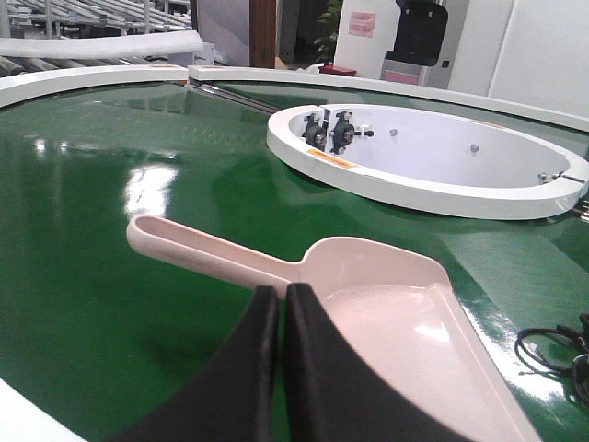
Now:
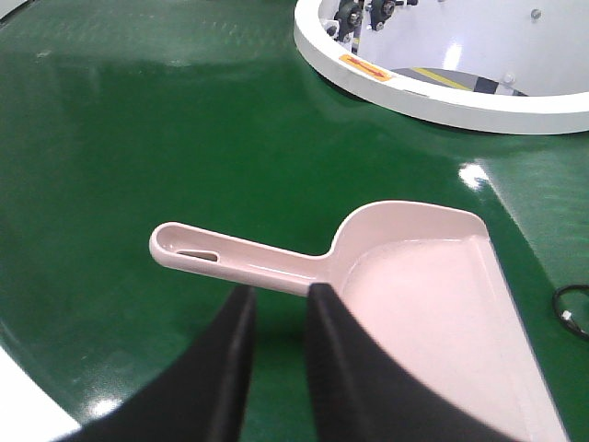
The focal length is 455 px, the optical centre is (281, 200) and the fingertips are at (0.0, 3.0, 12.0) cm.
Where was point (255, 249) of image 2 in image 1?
[230, 248]
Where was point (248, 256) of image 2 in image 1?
[224, 254]
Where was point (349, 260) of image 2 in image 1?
[320, 289]
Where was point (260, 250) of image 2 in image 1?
[236, 249]
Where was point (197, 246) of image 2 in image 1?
[173, 240]
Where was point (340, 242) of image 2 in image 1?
[313, 258]
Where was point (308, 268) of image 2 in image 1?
[283, 270]
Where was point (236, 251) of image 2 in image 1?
[212, 248]
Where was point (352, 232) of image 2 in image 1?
[323, 255]
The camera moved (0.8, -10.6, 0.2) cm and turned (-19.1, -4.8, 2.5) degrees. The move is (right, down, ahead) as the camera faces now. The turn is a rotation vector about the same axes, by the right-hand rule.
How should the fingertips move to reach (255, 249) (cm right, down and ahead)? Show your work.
Match in image 1: (230, 248)
Lens distortion: small
Corrected for the turn = (230, 248) rotated by (19.1, 4.8, -2.5) degrees = (267, 96)
Disparity in y = 96 - 249 = -153 px
Pixels from centre = 96 - 200 = -104 px
Depth = (focal length * move down - pixels from centre * move ahead) / disparity = (455 * (-10.6) - (-104) * 0.2) / (-153) = (-4823 - (-20.8)) / (-153) = -4802.2 / (-153) = 31.4 cm
Right of the camera = (x - centre x) * depth / focal length = (255 - 281) * 31.4 / 455 = -1.8 cm
Down from the camera = (y - centre y) * depth / focal length = (249 - 200) * 31.4 / 455 = 3.4 cm
From the fingertips = (right, down, depth) - fingertips = (-1.8, 3.4, 31.4) - (0.0, 3.0, 12.0) = (-1.8, 0.4, 19.4) cm
Between the fingers? no
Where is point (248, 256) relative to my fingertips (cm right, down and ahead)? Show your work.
Match in image 1: (224, 254)
Lens distortion: small
Corrected for the turn = (224, 254) rotated by (19.1, 4.8, -2.5) degrees = (261, 102)
Disparity in y = 102 - 256 = -154 px
Pixels from centre = 102 - 200 = -98 px
Depth = (focal length * move down - pixels from centre * move ahead) / disparity = (455 * (-10.6) - (-98) * 0.2) / (-154) = (-4823 - (-19.6)) / (-154) = -4803.4 / (-154) = 31.2 cm
Right of the camera = (x - centre x) * depth / focal length = (248 - 281) * 31.2 / 455 = -2.3 cm
Down from the camera = (y - centre y) * depth / focal length = (256 - 200) * 31.2 / 455 = 3.8 cm
From the fingertips = (right, down, depth) - fingertips = (-2.3, 3.8, 31.2) - (0.0, 3.0, 12.0) = (-2.3, 0.8, 19.2) cm
Between the fingers? no
